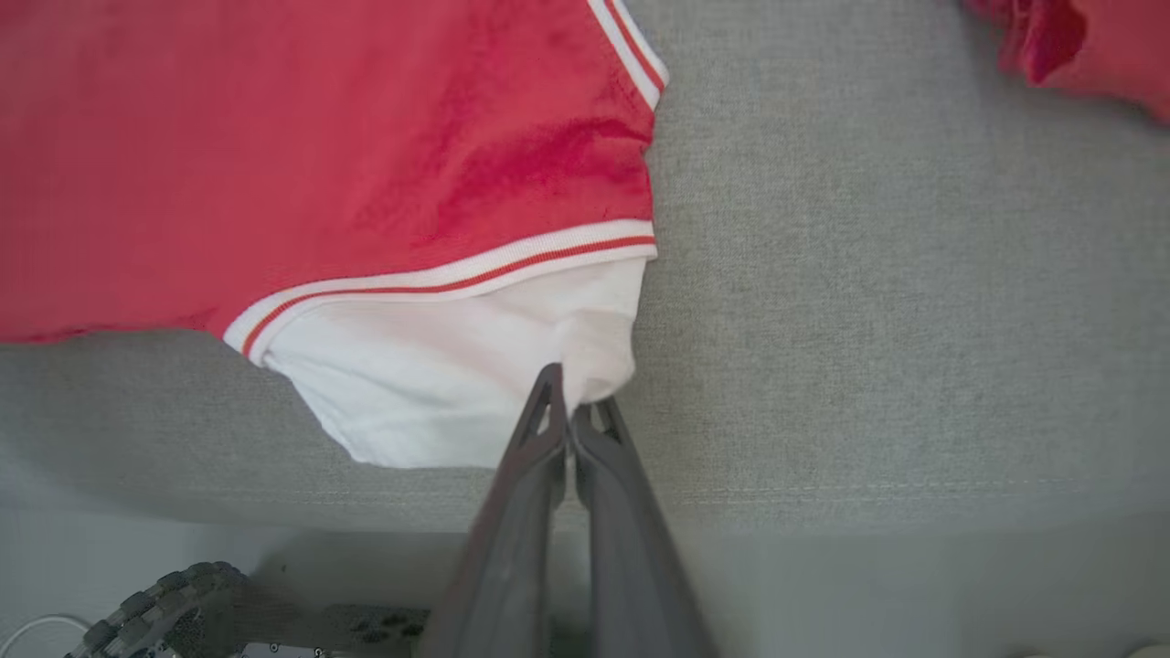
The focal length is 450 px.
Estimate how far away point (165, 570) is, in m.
0.204
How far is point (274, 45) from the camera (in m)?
0.201
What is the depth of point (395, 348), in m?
0.157
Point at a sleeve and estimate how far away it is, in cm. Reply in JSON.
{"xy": [440, 383], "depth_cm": 15.3}
